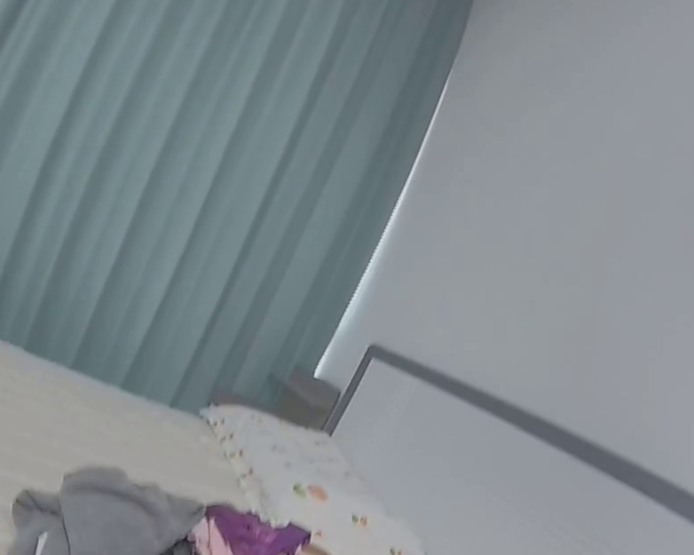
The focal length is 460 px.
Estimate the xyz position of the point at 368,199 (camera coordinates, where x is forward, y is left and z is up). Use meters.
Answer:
(1.944, -0.094, 0.314)

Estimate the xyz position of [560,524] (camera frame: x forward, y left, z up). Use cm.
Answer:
(84.8, -45.3, -45.0)

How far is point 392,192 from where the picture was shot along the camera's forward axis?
77.94 inches

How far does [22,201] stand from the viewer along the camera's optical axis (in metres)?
1.287

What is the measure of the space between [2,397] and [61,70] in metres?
1.182

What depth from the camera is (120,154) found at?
1.449 metres

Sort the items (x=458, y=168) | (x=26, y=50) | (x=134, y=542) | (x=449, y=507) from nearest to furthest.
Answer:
(x=134, y=542) < (x=449, y=507) < (x=26, y=50) < (x=458, y=168)

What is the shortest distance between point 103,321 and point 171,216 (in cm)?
45.7

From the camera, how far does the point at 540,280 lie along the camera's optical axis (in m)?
1.239

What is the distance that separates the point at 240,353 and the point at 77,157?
0.959m

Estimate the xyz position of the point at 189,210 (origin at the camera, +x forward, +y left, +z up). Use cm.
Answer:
(157.1, 53.8, 24.8)

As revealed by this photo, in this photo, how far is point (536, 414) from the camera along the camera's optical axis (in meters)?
1.050

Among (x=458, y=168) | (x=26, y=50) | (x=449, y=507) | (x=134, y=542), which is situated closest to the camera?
(x=134, y=542)

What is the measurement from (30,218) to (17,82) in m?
0.491

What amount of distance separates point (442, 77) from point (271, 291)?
120.2cm

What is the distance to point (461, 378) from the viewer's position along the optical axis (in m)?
1.287

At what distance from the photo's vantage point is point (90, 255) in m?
1.422

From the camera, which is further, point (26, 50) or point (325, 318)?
point (325, 318)

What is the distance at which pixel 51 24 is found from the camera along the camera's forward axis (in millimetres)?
1291

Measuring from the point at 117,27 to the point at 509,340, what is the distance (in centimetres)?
158.0

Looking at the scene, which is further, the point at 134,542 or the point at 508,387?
the point at 508,387

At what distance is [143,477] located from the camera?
0.753 meters

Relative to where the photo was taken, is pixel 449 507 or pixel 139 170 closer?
pixel 449 507
